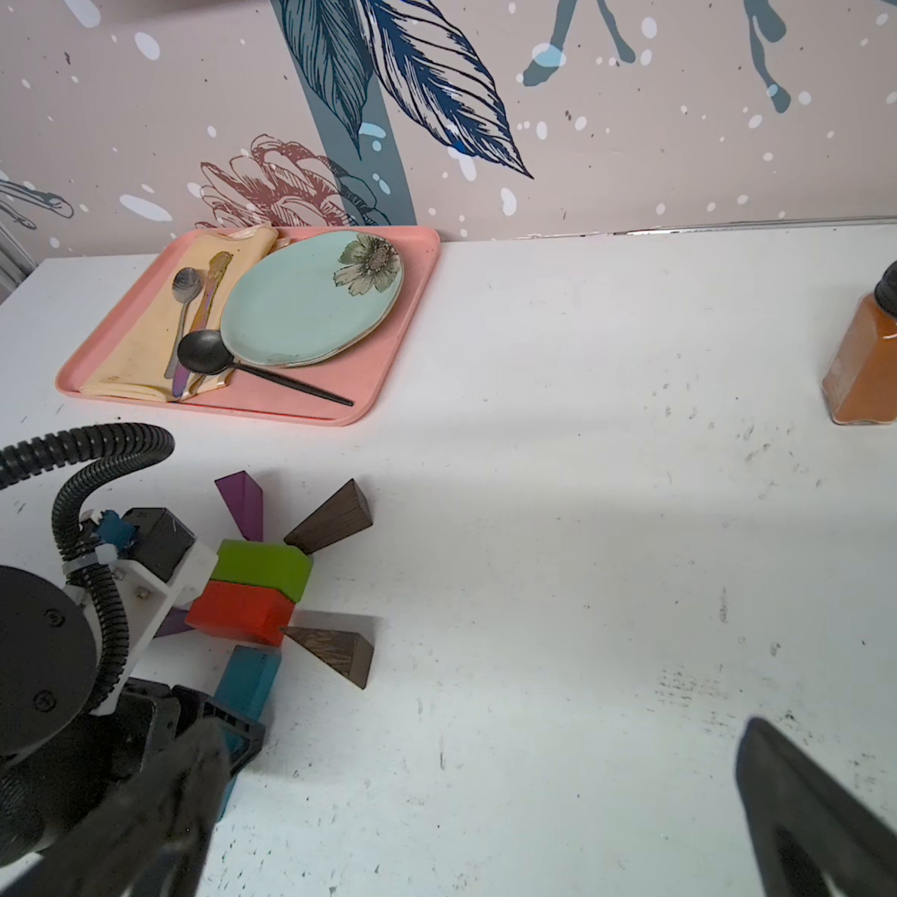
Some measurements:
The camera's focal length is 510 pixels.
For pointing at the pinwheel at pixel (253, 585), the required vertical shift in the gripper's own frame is down.
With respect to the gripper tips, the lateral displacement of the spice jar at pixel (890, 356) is 25.0 cm right.
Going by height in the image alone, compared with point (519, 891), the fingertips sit higher.
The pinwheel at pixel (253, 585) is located 30.5 cm from the end effector's fingertips.
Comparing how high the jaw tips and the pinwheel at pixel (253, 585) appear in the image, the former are lower.
